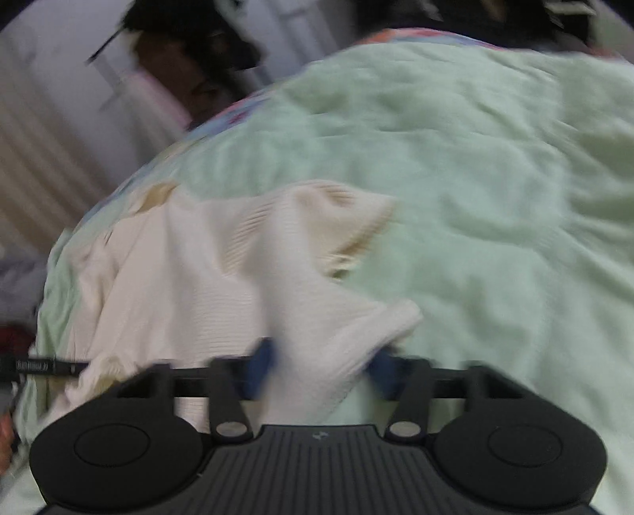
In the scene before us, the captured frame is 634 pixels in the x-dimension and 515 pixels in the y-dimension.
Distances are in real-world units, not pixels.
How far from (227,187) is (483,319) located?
0.933 ft

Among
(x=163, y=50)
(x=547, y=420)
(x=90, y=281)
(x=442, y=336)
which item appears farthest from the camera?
(x=163, y=50)

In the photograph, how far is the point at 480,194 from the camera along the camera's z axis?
0.529 feet

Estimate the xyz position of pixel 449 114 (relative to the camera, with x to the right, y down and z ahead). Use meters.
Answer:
(0.113, -0.132, 0.204)

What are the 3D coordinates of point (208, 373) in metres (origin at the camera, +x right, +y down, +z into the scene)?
(-0.032, 0.031, 0.082)

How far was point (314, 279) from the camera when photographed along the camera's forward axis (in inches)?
5.66

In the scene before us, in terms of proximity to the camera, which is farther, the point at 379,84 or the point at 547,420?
the point at 379,84

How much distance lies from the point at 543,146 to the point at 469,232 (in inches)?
4.07

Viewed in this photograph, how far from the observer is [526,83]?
17.3cm

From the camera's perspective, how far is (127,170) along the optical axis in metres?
1.331

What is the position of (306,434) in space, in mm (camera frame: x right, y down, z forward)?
(-2, 34, 55)

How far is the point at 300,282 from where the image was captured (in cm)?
14.4

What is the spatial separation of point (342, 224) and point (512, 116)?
0.174 metres

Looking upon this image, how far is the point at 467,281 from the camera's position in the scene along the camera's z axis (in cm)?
13.6

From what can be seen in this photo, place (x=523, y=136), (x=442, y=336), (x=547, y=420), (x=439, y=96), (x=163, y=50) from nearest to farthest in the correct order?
(x=547, y=420), (x=442, y=336), (x=523, y=136), (x=439, y=96), (x=163, y=50)

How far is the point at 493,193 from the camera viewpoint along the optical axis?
15.7 cm

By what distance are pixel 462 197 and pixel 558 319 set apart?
98 mm

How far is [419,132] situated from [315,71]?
0.643ft

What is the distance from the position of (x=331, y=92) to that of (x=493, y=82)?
17.9 centimetres

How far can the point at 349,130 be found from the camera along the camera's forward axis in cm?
26.2

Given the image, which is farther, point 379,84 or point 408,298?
point 379,84

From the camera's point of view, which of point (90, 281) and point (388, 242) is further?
point (90, 281)

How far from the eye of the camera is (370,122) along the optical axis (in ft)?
0.828
